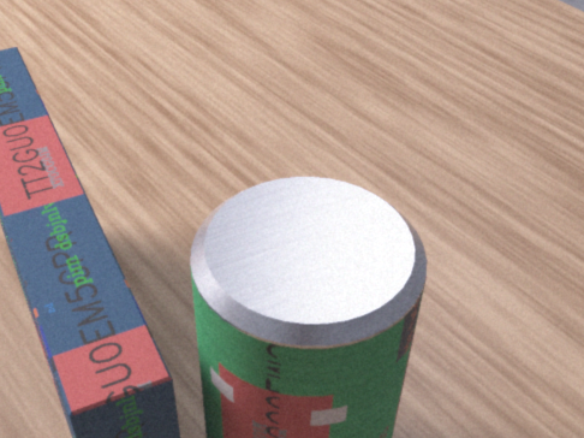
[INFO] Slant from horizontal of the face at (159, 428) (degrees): 90 degrees
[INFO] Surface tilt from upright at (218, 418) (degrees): 0 degrees
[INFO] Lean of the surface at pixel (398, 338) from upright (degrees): 0 degrees
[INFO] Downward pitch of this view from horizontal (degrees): 42 degrees
